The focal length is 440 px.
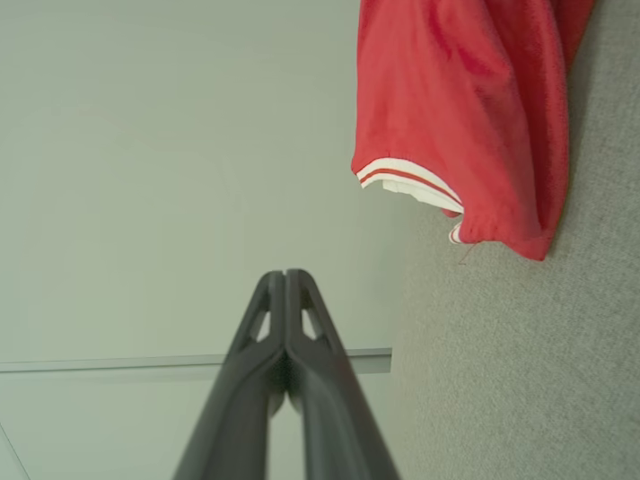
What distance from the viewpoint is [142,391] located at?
33.43 inches

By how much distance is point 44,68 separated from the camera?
0.578 m

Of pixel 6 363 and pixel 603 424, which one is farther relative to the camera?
pixel 6 363

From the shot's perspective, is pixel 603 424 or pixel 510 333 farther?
pixel 510 333

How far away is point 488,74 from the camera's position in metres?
0.184

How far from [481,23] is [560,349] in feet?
0.442

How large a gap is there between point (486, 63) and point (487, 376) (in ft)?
0.529

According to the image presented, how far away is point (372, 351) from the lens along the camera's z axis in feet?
2.958

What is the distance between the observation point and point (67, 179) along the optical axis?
0.651m

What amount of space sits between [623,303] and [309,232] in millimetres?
619

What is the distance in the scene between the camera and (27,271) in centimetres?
70.6

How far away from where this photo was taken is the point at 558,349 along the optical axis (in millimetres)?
193

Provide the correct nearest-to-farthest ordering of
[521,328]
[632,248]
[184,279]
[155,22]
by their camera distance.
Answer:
1. [632,248]
2. [521,328]
3. [155,22]
4. [184,279]

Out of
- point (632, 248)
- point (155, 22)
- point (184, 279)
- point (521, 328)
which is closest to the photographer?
point (632, 248)

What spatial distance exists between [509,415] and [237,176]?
0.553 meters

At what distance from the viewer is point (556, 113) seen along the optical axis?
0.605 ft

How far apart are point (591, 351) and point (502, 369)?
68mm

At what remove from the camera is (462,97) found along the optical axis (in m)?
0.188

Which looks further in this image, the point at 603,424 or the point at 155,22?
the point at 155,22

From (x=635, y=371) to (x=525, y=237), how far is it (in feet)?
0.205

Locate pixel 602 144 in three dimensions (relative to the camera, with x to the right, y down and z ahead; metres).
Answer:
(0.102, -0.035, 0.171)

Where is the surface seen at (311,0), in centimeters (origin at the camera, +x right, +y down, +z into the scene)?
(-1.1, -32.1, 59.7)

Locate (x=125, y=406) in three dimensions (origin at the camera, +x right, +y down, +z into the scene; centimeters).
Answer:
(-39.8, 34.4, 86.2)
